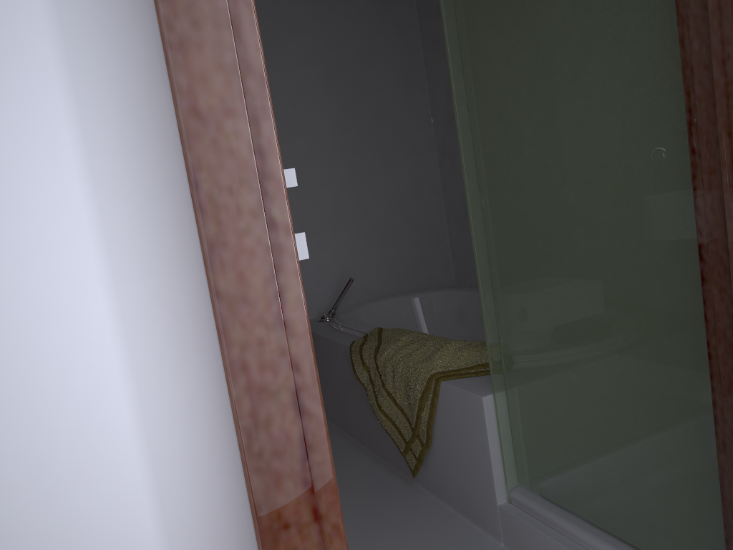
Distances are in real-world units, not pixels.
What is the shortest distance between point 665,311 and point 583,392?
0.34 m

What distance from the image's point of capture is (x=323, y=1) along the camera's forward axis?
339 centimetres

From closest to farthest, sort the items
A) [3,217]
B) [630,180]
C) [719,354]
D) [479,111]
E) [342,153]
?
[3,217] < [719,354] < [630,180] < [479,111] < [342,153]

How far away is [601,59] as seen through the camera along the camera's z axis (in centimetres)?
126

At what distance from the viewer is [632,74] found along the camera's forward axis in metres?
1.20

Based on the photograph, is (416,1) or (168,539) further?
(416,1)

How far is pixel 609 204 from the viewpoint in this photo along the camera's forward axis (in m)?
1.31

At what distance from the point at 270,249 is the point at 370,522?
175cm

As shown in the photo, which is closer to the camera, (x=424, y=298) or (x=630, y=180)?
(x=630, y=180)

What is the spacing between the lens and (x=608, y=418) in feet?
4.71

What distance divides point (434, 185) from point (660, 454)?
2576 millimetres

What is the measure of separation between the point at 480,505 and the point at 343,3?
2.68 metres

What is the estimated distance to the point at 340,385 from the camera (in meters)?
2.86

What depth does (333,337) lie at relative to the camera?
9.44ft

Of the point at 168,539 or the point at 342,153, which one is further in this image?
the point at 342,153

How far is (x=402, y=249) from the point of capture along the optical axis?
3.66 meters

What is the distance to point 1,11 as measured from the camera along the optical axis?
20.1 inches

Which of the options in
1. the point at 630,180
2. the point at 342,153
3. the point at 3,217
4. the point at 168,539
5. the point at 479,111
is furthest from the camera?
the point at 342,153

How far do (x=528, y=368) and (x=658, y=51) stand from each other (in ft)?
2.77

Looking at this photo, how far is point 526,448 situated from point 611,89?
981 mm

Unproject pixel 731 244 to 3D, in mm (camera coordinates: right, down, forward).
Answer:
(543, -45, 944)

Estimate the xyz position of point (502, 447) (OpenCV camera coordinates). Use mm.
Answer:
(387, 490, 1801)

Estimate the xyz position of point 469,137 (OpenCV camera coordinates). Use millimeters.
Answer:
(276, -370, 1705)
